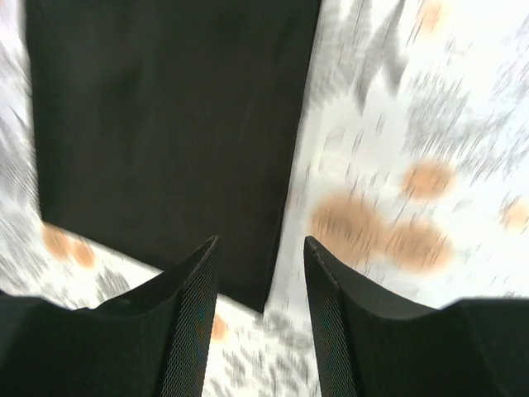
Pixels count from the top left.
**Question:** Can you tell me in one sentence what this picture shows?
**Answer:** A blurry close-up shows a dark, roughly rectangular item lying on a pale surface patterned with orange and grey, with two black gripper fingers in the foreground.

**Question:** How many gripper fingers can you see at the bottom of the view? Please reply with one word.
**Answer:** Two

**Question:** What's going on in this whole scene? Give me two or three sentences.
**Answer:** Two black gripper fingers reach in from the bottom edge, spread apart. Beyond them, a flat-looking black item with straight edges lies at a slant and runs off the top of the view. The surface under it is whitish with blurry orange spots and grey marks.

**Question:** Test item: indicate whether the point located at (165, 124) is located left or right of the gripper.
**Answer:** Left

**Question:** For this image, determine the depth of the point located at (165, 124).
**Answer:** About 23.3 cm

